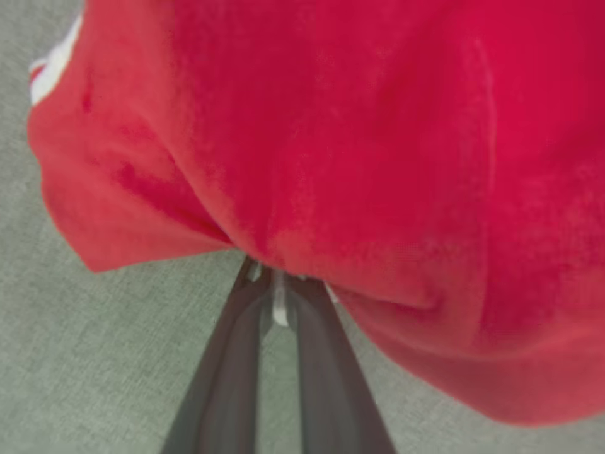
Can you tell how far the spot at pixel [26, 236] is from the camera?
a: 2cm
b: 5cm
c: 9cm
d: 19cm
Answer: c
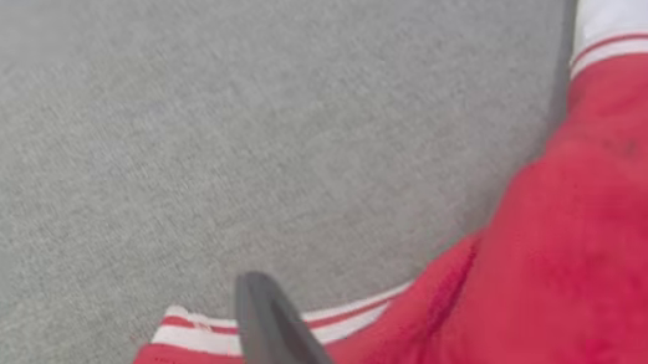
Can you tell how far the spot at pixel [134, 147] is from the camera?
a: 26cm
b: 50cm
Answer: a
